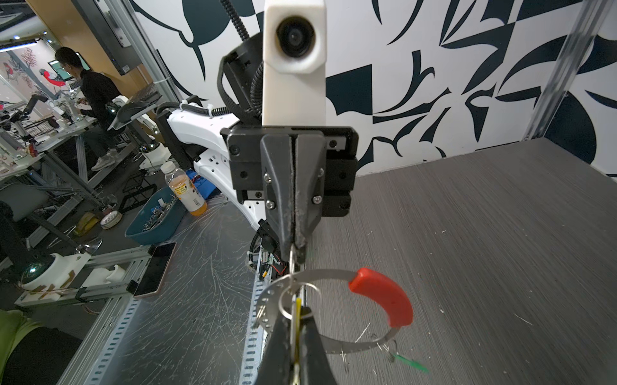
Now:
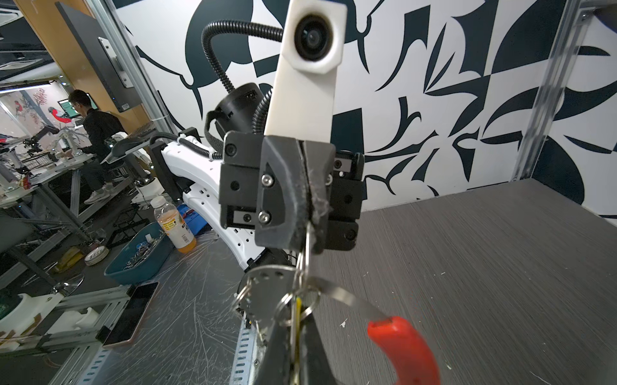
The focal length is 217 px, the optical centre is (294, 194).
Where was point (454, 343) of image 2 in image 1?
[448, 291]
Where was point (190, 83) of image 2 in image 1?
[190, 40]
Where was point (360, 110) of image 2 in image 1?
[370, 66]
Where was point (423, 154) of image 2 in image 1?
[433, 114]
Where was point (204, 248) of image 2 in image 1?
[215, 211]
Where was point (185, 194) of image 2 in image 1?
[196, 163]
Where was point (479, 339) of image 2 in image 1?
[471, 288]
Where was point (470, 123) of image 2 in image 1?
[487, 79]
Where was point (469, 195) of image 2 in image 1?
[477, 156]
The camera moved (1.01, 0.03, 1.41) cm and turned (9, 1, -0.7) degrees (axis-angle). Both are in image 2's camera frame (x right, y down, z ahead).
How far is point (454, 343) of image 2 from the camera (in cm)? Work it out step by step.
In image 1: (448, 291)
Lens distortion: small, but non-square pixels can throw off triangulation
Depth by eye: about 37.6 cm
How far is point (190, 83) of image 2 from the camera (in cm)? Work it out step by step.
In image 1: (190, 40)
Lens distortion: small, but non-square pixels can throw off triangulation
Depth by eye: about 57.7 cm
